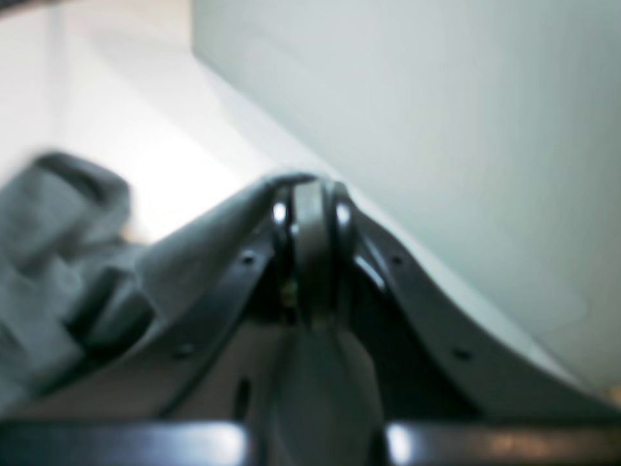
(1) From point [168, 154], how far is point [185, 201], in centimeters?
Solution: 7.4 cm
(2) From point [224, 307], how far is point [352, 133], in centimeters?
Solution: 42.6 cm
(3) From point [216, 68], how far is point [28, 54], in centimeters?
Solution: 23.4 cm
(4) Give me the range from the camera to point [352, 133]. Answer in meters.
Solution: 0.466 m
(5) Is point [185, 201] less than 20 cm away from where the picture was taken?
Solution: nope
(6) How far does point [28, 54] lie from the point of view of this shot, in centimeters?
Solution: 46.5 cm
